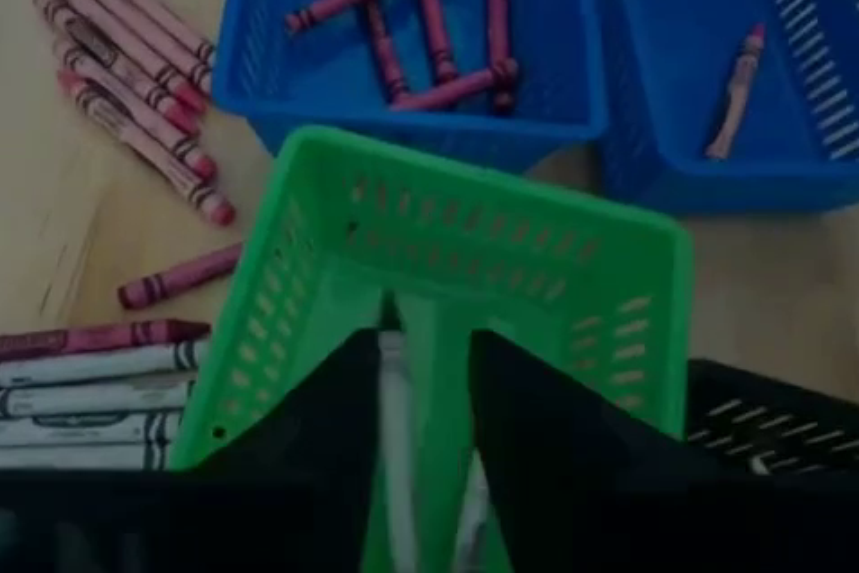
1. is the blue basket seen at <841, 143> within 89 millimeters of the gripper fingertips, measured straight-line? Reply YES or NO.
NO
2. Measured from the blue basket seen at <841, 143>, is the maroon crayon seen at <152, 289> up or down in the camera frame?
down
3. in the image, relative to the maroon crayon seen at <152, 289>, is the blue basket seen at <841, 143> left or right?
right
4. In the wrist camera's frame, what's the left/right, up/down and forward/back translation from the green basket seen at <508, 254> to the maroon crayon seen at <152, 289>? (Unit: mm) A rough figure will do. Positive means left and up and forward.
[116, -11, 12]
